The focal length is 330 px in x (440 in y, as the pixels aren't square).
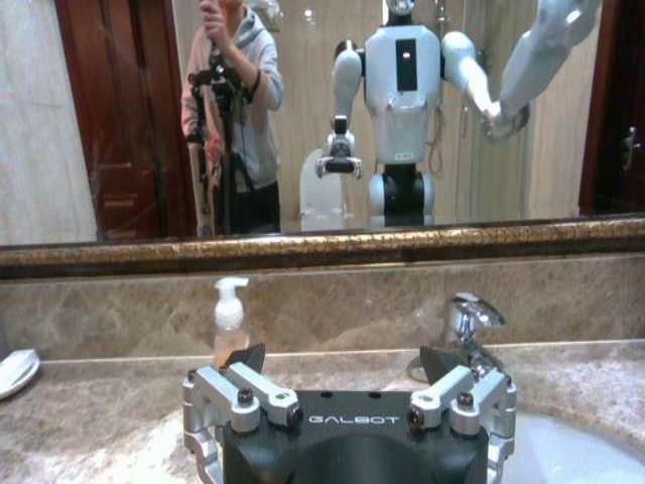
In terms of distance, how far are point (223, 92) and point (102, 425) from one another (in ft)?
3.016

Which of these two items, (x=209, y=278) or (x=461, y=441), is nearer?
(x=461, y=441)

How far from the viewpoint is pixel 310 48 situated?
206.3cm

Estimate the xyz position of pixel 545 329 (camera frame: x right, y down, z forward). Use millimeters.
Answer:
(294, 86, 435)

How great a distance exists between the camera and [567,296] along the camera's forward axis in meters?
0.426

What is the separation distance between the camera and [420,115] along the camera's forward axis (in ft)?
2.885

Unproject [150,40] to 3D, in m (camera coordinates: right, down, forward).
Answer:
(-0.720, -0.622, 1.317)

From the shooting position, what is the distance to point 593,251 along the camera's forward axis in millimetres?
418

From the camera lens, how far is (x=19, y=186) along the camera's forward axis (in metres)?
0.702

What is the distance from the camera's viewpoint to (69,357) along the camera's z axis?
474 mm

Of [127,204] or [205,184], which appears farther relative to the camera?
[127,204]

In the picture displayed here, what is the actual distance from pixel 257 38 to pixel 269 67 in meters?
0.102

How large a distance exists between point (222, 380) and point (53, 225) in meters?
0.903

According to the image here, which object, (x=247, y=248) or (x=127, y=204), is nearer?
(x=247, y=248)

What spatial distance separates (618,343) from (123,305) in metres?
0.676

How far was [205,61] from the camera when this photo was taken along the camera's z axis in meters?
1.175

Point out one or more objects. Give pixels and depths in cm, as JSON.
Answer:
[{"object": "soap dish", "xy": [15, 372], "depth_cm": 42.8}, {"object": "basin", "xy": [585, 455], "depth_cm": 33.4}]

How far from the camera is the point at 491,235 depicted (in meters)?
0.417
